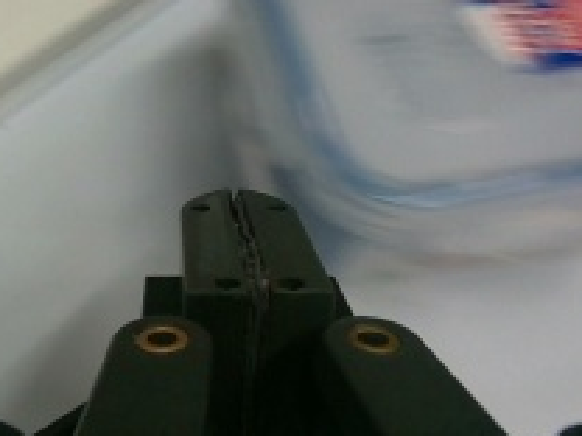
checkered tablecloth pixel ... Not in view.
